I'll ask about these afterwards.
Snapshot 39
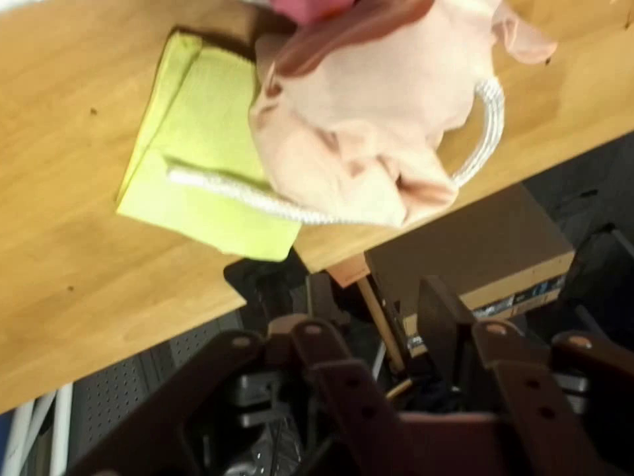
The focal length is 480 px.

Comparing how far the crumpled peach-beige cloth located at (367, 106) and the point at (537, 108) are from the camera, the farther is the point at (537, 108).
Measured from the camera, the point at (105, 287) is 452mm away.
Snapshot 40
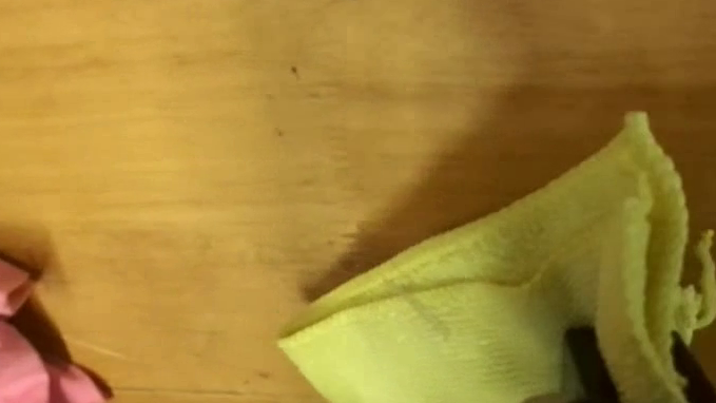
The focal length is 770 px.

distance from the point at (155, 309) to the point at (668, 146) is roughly 179mm
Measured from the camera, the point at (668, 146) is 195mm away.
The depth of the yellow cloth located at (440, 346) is 202mm.
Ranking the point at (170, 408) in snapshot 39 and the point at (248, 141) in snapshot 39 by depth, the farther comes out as the point at (248, 141) in snapshot 39.
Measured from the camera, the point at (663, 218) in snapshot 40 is 154mm away.
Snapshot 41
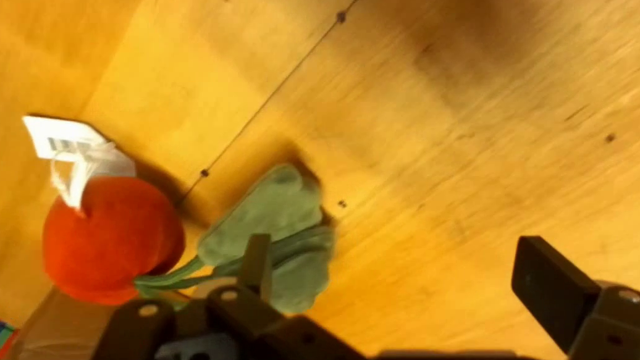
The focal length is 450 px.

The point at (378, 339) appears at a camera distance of 378mm.
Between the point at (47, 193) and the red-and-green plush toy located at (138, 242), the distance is 119mm.
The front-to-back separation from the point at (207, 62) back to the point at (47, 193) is 86mm.
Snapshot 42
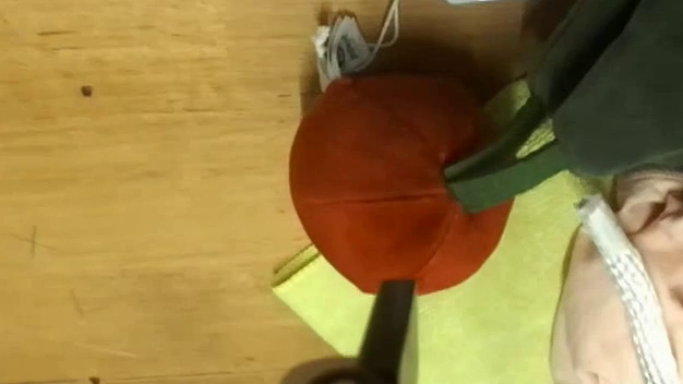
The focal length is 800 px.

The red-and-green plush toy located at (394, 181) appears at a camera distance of 249mm.
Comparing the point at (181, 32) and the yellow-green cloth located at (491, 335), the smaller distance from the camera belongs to the point at (181, 32).
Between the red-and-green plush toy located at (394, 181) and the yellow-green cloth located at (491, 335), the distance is 126mm.
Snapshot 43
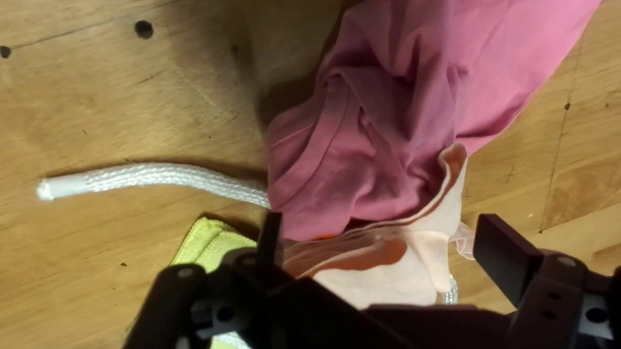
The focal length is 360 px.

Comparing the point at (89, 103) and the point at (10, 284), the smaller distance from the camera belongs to the point at (89, 103).
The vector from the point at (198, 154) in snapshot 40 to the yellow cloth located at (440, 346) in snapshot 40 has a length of 93mm.
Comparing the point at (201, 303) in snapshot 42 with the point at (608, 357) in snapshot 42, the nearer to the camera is the point at (608, 357) in snapshot 42.
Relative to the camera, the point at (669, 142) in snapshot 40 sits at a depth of 194mm.
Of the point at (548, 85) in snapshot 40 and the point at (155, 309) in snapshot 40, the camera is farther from the point at (155, 309) in snapshot 40.
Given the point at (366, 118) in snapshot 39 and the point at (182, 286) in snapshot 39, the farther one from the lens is the point at (182, 286) in snapshot 39.
